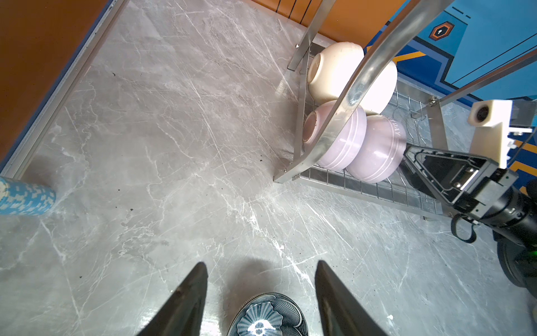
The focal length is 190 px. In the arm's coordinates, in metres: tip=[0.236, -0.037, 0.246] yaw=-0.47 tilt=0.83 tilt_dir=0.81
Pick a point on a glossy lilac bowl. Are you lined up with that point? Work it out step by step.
Glossy lilac bowl: pixel (375, 162)
Where the gripper would land if lowered vertically: (220, 244)
Offset right in the picture ≈ 0.217 m
Offset up in the picture ≈ 0.111 m
Picture right, in the arm's axes = (cos(yaw), sin(yaw)) = (cos(-0.47), sin(-0.47)) = (0.892, -0.453)
Picture up, in the arm's axes = (-sin(yaw), cos(yaw)) = (0.453, 0.892)
Move = offset right × picture right + offset up × picture up = 0.217 × (0.892, -0.453) + 0.111 × (0.453, 0.892) = (0.244, 0.001) m
Target = tip + move = (0.236, -0.037) + (0.244, 0.001) = (0.480, -0.036) m
Distance to move = √(0.244² + 0.001²) = 0.244 m
Lined up (within 0.02 m)? 0.244 ≥ 0.02, so no
